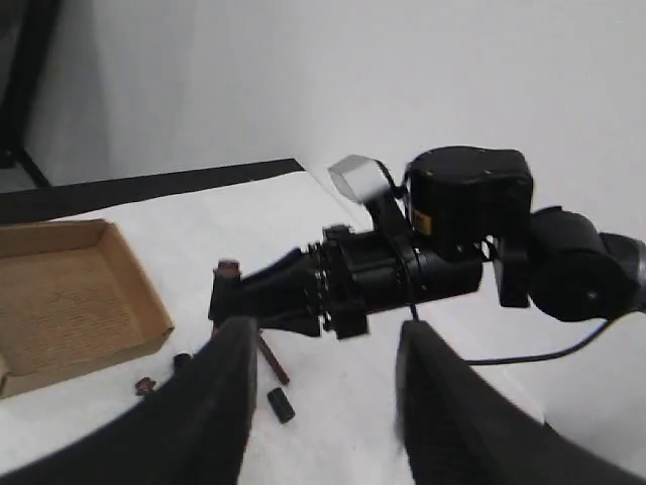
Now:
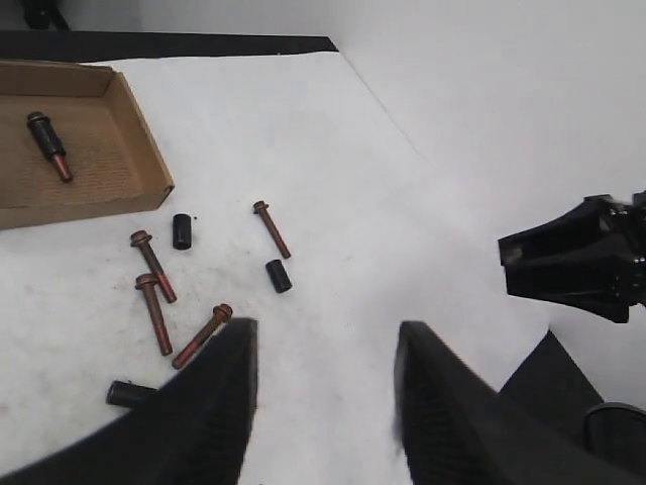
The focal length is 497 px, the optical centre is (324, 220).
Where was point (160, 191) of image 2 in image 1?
[162, 335]
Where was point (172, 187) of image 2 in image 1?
[172, 328]
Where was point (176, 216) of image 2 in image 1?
[176, 357]
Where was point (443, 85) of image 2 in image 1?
hidden
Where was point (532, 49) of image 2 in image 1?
hidden
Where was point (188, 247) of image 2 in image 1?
hidden
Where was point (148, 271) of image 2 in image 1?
hidden
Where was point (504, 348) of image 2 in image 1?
hidden
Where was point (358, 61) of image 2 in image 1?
[324, 178]
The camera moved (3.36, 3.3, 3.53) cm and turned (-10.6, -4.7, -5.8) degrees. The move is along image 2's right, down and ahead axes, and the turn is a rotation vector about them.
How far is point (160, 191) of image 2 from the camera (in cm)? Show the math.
In image 1: (162, 335)
Lens distortion: small
Without the rotation = (162, 335) rotated by (10.6, 4.7, 5.8) degrees = (203, 226)
Disparity in x = 203 - 160 = 43 px
Pixels from centre = 203 - 324 = -121 px
Depth = (focal length * move right - pixels from centre * move ahead) / disparity = (497 * 3.36 - (-121) * 3.53) / 43 = (1669.92 - (-427.13)) / 43 = 2097.05 / 43 = 48.8 cm
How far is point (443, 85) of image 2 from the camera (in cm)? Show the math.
In image 1: hidden, so can't triangulate
Estimated depth ≈ 78.9 cm
